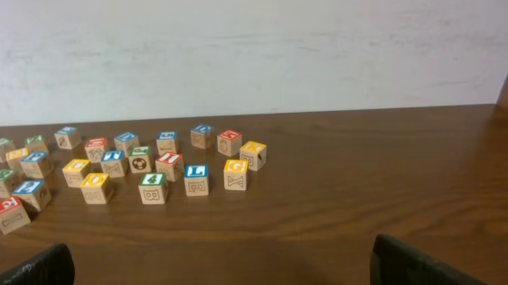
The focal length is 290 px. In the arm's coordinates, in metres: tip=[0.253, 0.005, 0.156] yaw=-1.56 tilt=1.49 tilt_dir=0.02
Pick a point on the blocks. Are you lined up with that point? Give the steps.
Blocks: at (153, 183)
Spot straight below the gripper: below the image
Offset right in the image: about -0.091 m
Offset up in the image: about 0.245 m
Image right, in the arm's axes = (cos(yaw), sin(yaw)) = (cos(-1.56), sin(-1.56)) = (0.011, -1.000)
Image up, in the arm's axes = (-sin(yaw), cos(yaw)) = (1.000, 0.011)
Move = offset right * image right + offset up * image up = -0.091 * (0.011, -1.000) + 0.245 * (1.000, 0.011) = (0.244, 0.094) m
New position = tip + move = (0.253, 0.005) + (0.244, 0.094) = (0.497, 0.099) m
Distance to move = sqrt(0.244^2 + 0.094^2) = 0.261 m
Lined up (within 0.02 m)? 0.261 >= 0.02, so no
